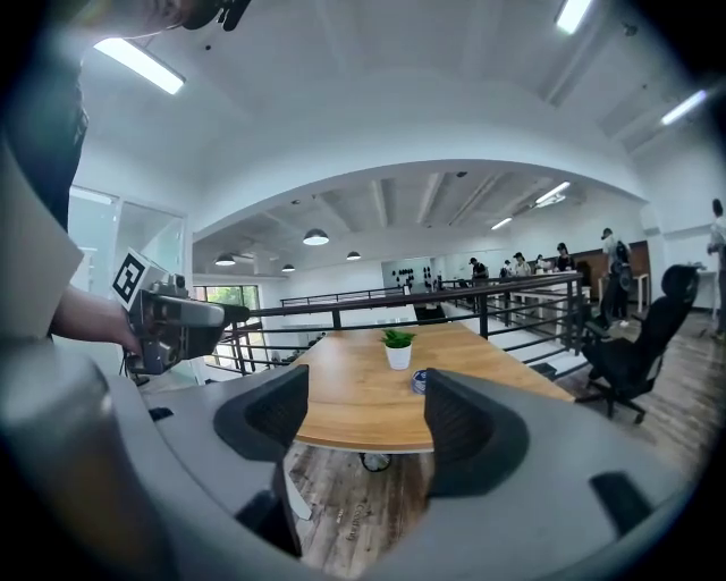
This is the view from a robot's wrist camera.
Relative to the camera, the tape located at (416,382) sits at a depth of 0.47 m.
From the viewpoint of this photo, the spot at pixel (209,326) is 0.15 m away.
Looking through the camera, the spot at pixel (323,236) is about 3.31 m away.
